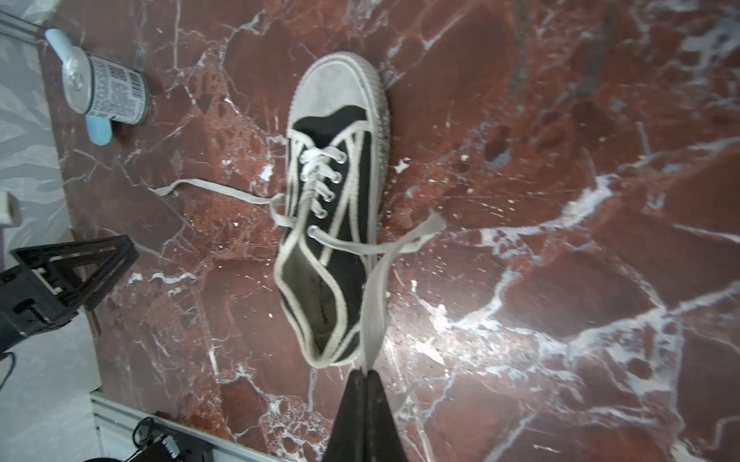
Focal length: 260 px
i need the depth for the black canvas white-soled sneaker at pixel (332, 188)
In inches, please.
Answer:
8.1 in.
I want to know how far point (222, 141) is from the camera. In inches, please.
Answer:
12.7 in.
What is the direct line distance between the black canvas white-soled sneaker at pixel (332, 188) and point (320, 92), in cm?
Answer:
7.6 cm.
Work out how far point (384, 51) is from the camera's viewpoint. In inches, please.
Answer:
8.9 in.
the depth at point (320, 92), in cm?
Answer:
21.3 cm.
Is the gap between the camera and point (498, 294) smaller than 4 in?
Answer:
Nope.
